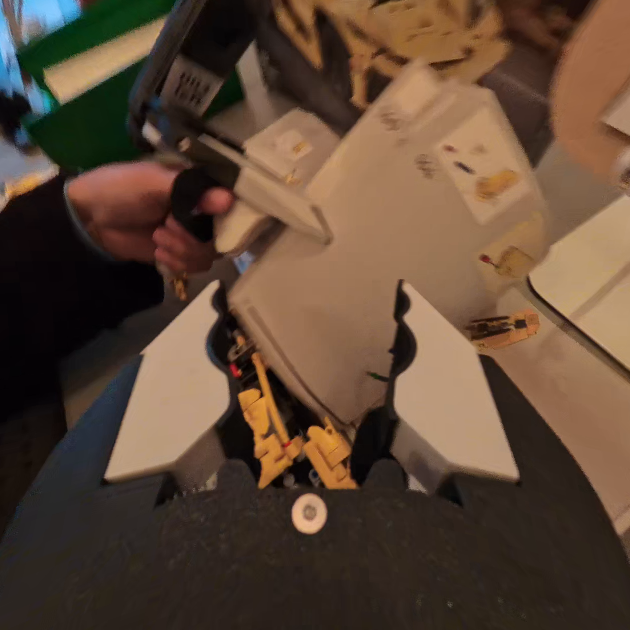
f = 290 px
sensor-to-spot at pixel (398, 122) distance (m): 0.158
d(the spot at pixel (344, 179), the spot at pixel (530, 219)) (m): 0.107
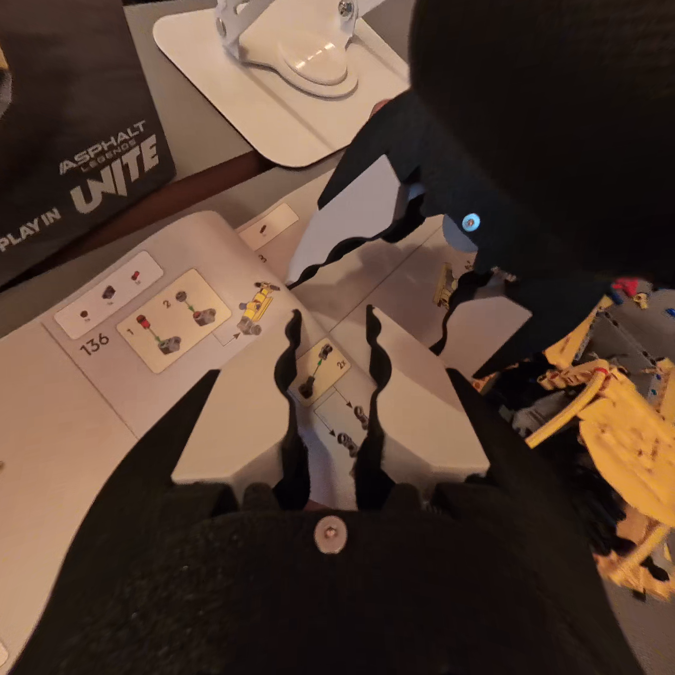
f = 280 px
sensor-to-spot at pixel (122, 174) distance (m): 0.157
d(the spot at pixel (381, 155), the spot at pixel (129, 108)) (m): 0.130
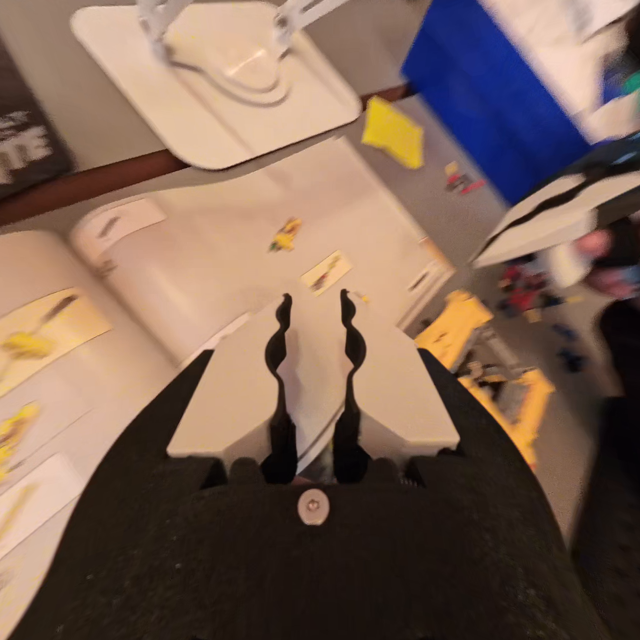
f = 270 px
sensor-to-spot at pixel (631, 320) distance (m): 0.247
d(the spot at pixel (205, 3), the spot at pixel (410, 456)) (m): 0.421
